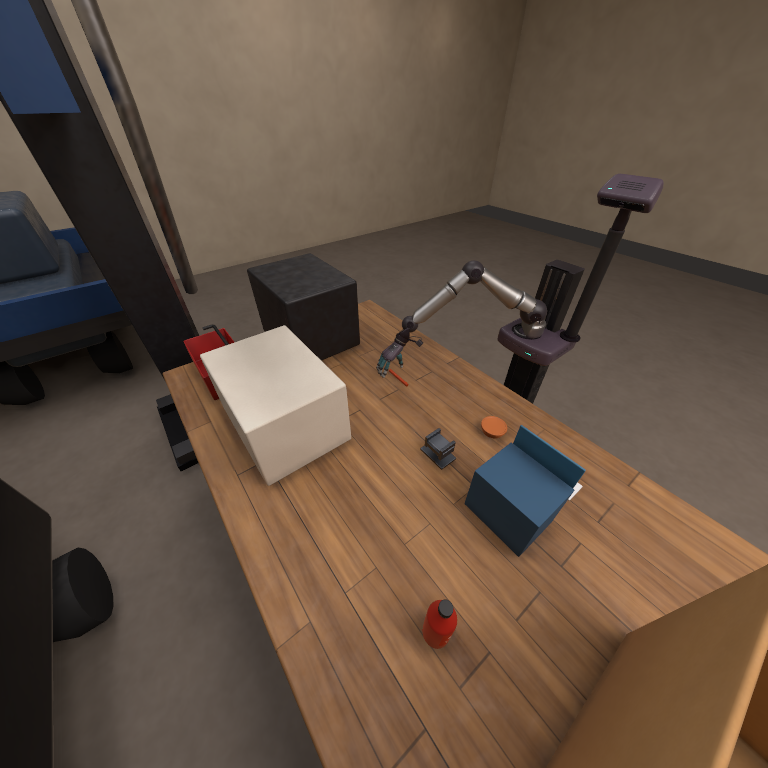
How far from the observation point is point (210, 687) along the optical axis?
1.384m

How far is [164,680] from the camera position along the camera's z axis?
4.595ft

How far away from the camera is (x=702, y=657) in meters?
0.503

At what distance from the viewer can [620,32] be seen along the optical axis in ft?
15.416

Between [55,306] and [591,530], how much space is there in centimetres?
322.3

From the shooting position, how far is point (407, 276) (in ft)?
14.748

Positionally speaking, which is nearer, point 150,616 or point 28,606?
point 28,606

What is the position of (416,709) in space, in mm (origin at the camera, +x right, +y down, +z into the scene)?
(75, 746, 751)

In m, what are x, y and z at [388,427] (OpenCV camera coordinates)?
(0.019, 0.184, 1.386)

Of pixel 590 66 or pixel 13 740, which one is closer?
pixel 13 740

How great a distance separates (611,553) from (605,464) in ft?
1.160

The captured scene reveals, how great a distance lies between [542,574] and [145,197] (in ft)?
16.721

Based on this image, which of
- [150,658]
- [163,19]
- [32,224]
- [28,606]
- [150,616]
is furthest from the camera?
[163,19]

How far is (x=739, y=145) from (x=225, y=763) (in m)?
7.546

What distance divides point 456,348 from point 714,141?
4.893 meters

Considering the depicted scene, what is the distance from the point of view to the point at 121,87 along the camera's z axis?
1138mm

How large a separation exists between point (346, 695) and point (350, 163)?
5944mm

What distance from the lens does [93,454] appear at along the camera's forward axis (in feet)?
7.475

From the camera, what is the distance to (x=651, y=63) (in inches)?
180.44

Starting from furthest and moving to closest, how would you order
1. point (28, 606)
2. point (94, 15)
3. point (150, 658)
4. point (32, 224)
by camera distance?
1. point (32, 224)
2. point (150, 658)
3. point (28, 606)
4. point (94, 15)

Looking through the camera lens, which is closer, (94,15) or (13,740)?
(13,740)

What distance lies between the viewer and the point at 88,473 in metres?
2.164

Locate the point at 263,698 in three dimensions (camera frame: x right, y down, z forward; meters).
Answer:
(-0.500, 1.304, 1.359)
